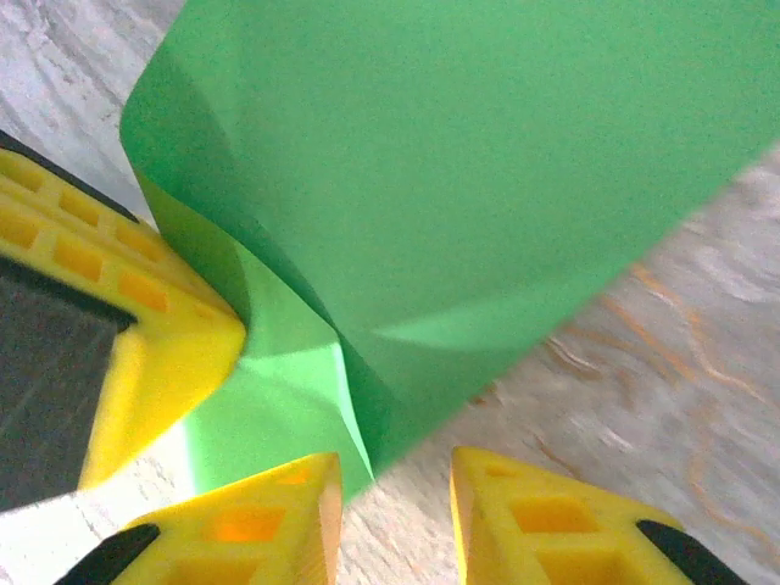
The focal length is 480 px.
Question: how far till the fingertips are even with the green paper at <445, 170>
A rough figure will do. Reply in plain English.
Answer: Counting only the direction the gripper points, the green paper at <445, 170> is ahead of the jaw tips by 1 inch.

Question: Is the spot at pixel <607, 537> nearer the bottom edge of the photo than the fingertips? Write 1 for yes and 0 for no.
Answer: 1.

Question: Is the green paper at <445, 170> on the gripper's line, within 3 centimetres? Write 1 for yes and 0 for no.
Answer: 0

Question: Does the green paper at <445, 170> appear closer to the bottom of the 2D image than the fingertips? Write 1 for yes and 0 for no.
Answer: 0.

